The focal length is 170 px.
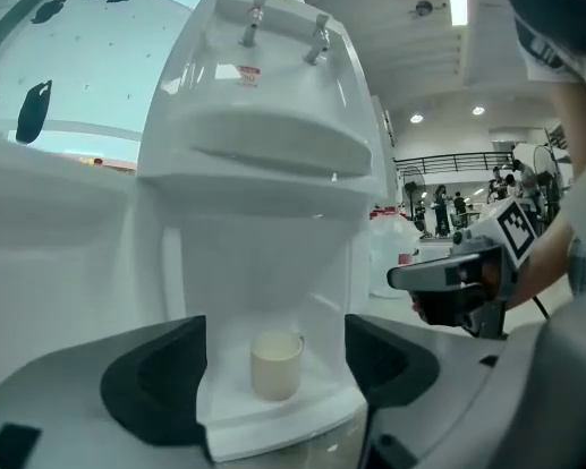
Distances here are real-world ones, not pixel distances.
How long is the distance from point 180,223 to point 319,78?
299mm

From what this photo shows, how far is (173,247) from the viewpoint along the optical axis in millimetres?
152

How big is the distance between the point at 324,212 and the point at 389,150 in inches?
65.28

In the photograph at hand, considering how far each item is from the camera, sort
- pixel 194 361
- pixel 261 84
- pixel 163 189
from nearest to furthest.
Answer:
pixel 194 361
pixel 163 189
pixel 261 84

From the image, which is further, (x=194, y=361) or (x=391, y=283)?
(x=391, y=283)

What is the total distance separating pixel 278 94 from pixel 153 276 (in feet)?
0.862

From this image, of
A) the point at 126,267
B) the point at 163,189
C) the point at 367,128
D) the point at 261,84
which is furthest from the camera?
the point at 367,128

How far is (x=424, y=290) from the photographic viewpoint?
0.161 metres

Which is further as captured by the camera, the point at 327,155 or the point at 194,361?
the point at 327,155

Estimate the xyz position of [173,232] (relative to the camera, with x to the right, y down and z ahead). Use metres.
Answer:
(-0.122, -0.002, 0.152)

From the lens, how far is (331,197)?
0.206 metres

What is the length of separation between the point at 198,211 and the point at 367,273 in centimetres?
25.9

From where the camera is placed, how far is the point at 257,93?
0.177 metres

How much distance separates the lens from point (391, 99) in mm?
2186

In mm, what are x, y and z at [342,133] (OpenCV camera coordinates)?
(50, -100, 152)

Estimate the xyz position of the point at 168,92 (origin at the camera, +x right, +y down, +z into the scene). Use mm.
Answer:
(-123, -146, 115)

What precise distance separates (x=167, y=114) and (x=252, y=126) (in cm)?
8.9

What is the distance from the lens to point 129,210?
0.108m

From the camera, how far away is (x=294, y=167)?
15.7cm

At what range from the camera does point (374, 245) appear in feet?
3.036

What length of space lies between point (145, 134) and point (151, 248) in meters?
0.108

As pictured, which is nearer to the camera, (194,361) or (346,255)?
(194,361)

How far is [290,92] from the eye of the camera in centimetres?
19.6
